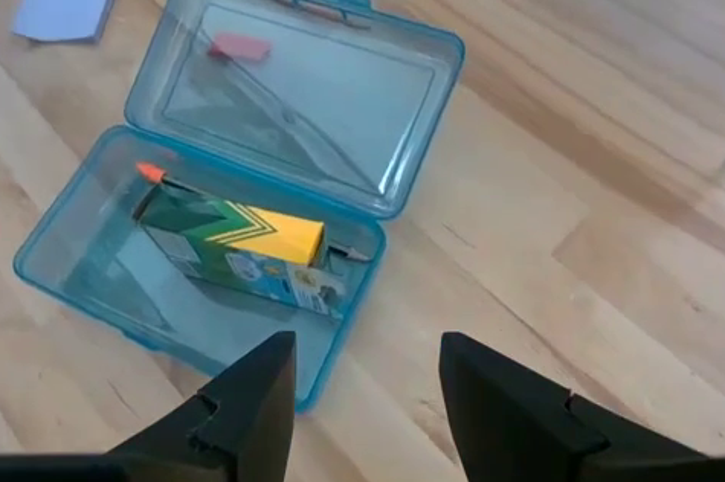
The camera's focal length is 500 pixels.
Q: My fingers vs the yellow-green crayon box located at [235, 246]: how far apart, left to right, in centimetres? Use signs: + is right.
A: -5.8
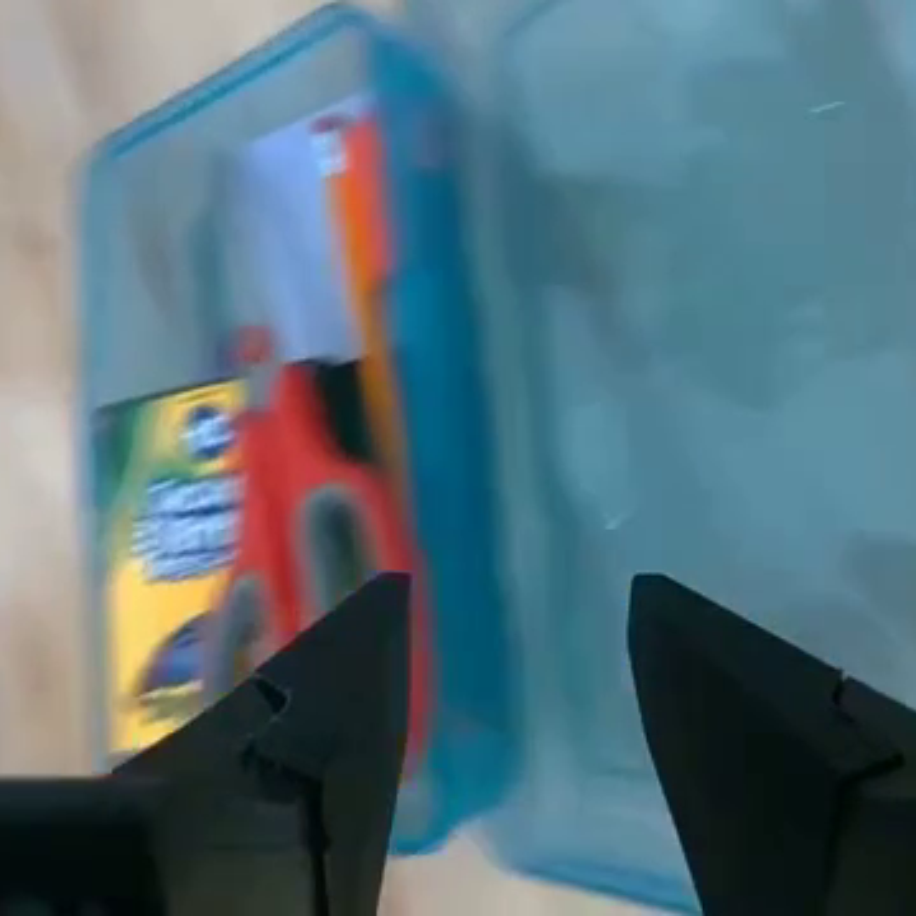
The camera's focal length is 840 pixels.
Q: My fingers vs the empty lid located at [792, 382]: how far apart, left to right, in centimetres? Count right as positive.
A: 6.4
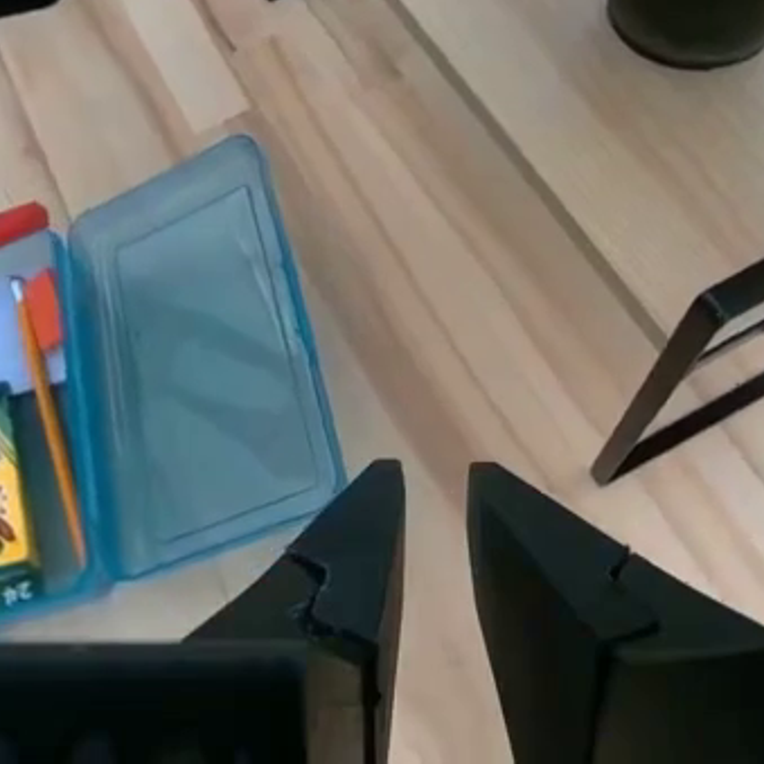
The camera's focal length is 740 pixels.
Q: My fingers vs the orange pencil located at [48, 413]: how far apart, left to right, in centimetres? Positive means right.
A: -18.6
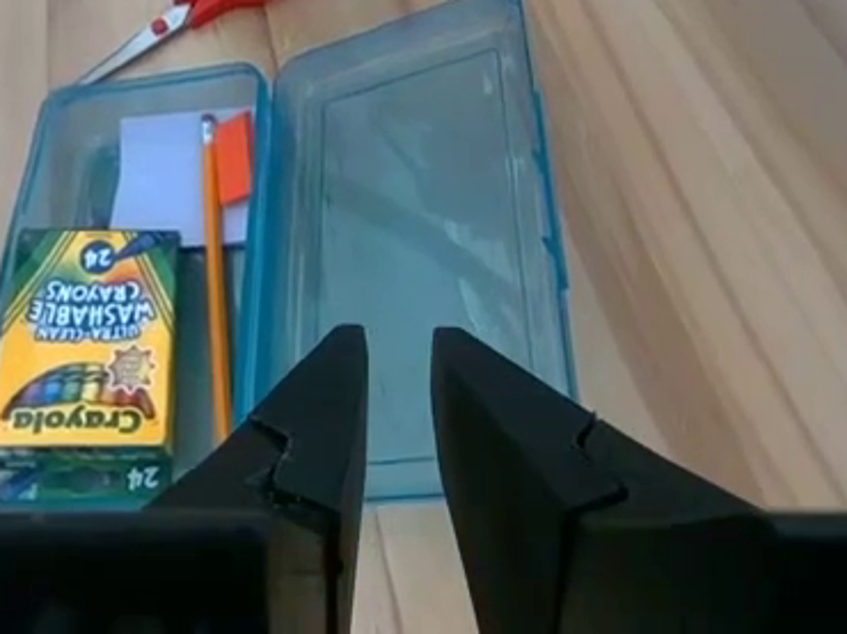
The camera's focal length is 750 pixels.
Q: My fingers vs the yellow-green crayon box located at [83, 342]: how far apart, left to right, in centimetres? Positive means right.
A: -11.8
